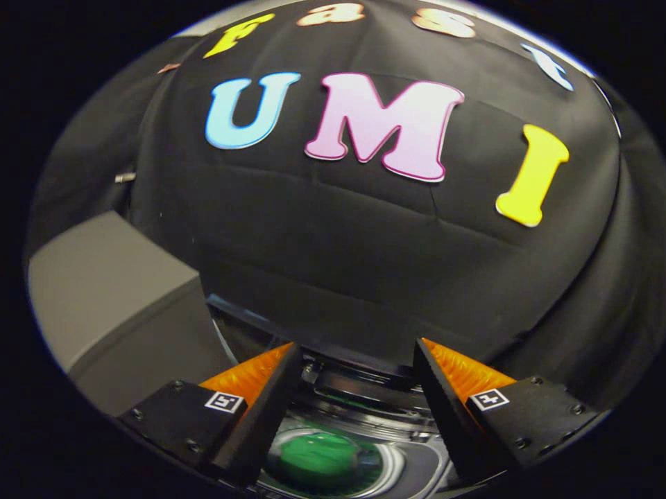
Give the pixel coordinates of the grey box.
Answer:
(110, 305)

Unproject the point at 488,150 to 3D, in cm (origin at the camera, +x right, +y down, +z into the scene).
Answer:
(37.0, -28.9, 41.3)

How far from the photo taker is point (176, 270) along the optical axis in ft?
0.72

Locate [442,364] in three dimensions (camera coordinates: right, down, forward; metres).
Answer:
(0.060, 0.074, 0.101)

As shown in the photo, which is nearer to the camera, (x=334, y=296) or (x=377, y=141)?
(x=377, y=141)

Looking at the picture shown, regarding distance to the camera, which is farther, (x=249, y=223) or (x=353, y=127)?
(x=249, y=223)

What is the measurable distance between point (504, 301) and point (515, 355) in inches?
11.34

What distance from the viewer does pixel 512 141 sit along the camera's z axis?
1.231 feet

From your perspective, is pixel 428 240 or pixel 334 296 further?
pixel 334 296

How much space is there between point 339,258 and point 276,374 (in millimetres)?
558

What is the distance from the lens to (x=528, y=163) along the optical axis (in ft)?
1.25

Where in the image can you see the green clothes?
[318, 454]

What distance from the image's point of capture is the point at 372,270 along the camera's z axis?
2.099 feet

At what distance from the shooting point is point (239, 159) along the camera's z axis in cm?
61.5

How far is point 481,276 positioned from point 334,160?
0.55 metres

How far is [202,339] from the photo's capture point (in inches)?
9.78

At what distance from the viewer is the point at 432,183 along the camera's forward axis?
1.625ft

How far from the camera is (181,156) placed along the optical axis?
2.187 feet

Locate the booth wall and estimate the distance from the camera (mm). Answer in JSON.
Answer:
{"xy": [353, 229], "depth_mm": 607}

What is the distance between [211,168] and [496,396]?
0.86 metres

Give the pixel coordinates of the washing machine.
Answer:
(353, 408)

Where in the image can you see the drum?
(395, 464)
